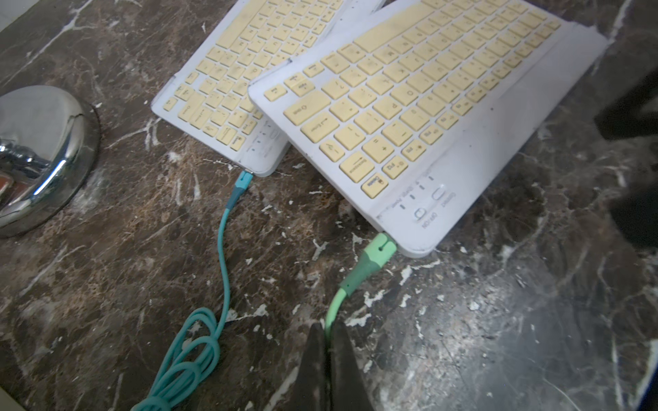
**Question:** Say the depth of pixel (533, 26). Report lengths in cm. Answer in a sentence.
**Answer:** Pixel (533, 26) sits 18.4 cm from the camera.

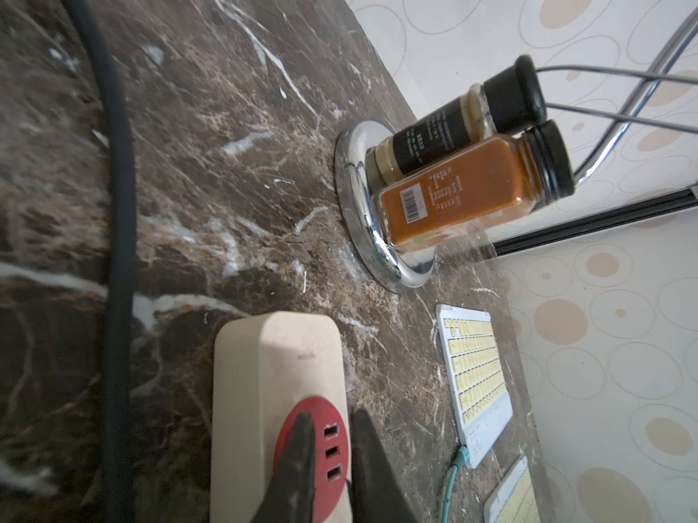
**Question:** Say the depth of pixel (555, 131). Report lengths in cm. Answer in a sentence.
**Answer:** Pixel (555, 131) sits 16.0 cm from the camera.

